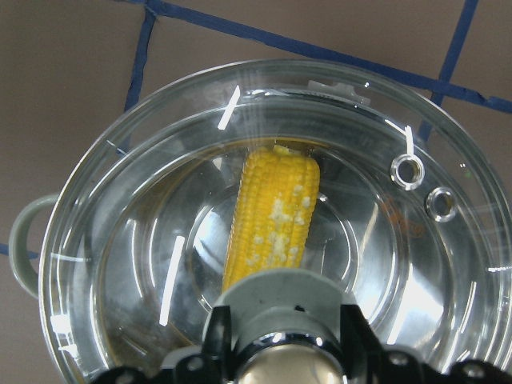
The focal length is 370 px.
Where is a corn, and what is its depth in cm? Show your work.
Location: (278, 192)
Edges: (234, 214), (308, 229)
Size in pixels = √((308 − 234)² + (229 − 214)²) = 76 px
Physical size ≈ 4.9 cm
Distance from the camera = focal length × physical size / size in pixels = 370 × 4.9 / 76 = 23.9 cm
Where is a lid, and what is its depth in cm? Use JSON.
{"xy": [187, 136], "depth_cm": 19.5}
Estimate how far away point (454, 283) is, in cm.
21.2
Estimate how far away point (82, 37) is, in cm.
30.1
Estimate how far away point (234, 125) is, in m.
0.20
